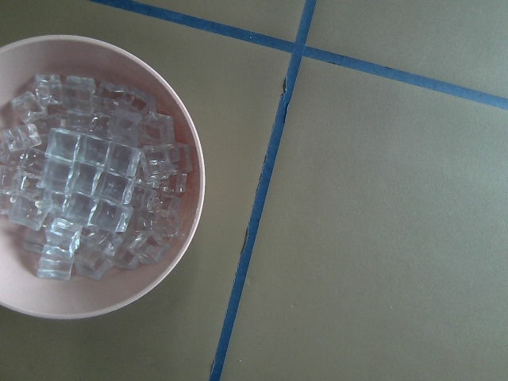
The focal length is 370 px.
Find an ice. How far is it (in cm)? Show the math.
Pixel: (27, 107)
Edges: (18, 96), (36, 118)
Span in pixels = √((36 - 18)² + (118 - 96)²) = 28 px
Real span ≈ 2.2 cm
Distance from the camera = focal length · real span / span in pixels = 370 · 2.2 / 28 = 29.1 cm
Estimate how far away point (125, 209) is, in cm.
30.3
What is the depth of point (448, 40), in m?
0.35
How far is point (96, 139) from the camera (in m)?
0.30
